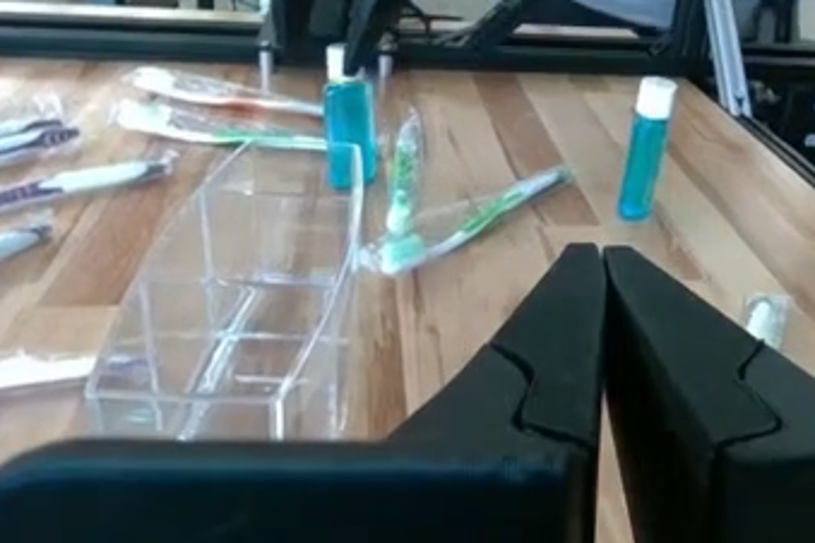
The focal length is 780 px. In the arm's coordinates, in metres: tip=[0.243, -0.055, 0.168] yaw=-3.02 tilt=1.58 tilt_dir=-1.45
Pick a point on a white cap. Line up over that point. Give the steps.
White cap: at (657, 106)
Where the gripper would land: below the picture
Error right in the picture ≈ 0.083 m
Error up in the picture ≈ 0.396 m
Picture right, in the arm's axes = (cos(yaw), sin(yaw)) = (cos(-3.02), sin(-3.02)) = (-0.993, -0.121)
Picture up, in the arm's axes = (-sin(yaw), cos(yaw)) = (0.121, -0.993)
Move = error right · picture right + error up · picture up = 0.083 · (-0.993, -0.121) + 0.396 · (0.121, -0.993) = (-0.035, -0.403) m
Target = tip + move = (0.243, -0.055) + (-0.035, -0.403) = (0.208, -0.458) m
Distance to move = √((-0.035)² + (-0.403)²) = 0.405 m
Lined up before moving (within 0.02 m)? 0.405 ≥ 0.02, so no
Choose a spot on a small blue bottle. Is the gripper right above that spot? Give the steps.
Small blue bottle: at (643, 188)
Where the gripper would land: below the picture
Error right in the picture ≈ 0.086 m
Error up in the picture ≈ 0.417 m
Picture right, in the arm's axes = (cos(yaw), sin(yaw)) = (cos(-3.02), sin(-3.02)) = (-0.993, -0.121)
Picture up, in the arm's axes = (-sin(yaw), cos(yaw)) = (0.121, -0.993)
Move = error right · picture right + error up · picture up = 0.086 · (-0.993, -0.121) + 0.417 · (0.121, -0.993) = (-0.035, -0.424) m
Target = tip + move = (0.243, -0.055) + (-0.035, -0.424) = (0.208, -0.479) m
Distance to move = √((-0.035)² + (-0.424)²) = 0.425 m
Lined up (within 0.02 m)? 0.425 ≥ 0.02, so no
